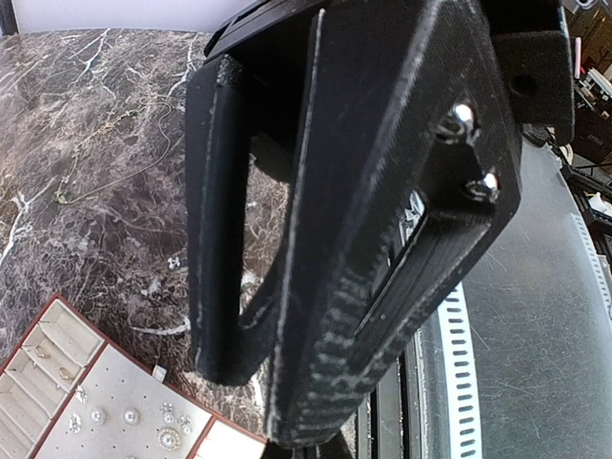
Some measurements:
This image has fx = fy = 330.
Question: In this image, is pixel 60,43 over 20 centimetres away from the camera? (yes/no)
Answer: yes

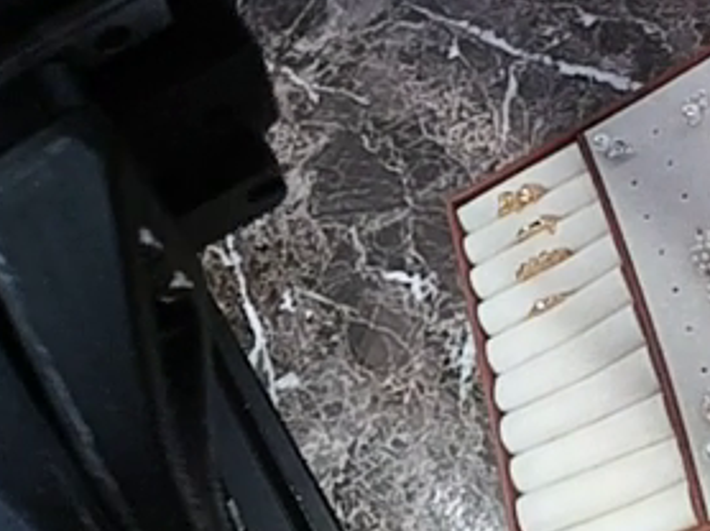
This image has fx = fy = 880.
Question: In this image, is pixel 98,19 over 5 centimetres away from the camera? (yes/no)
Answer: yes

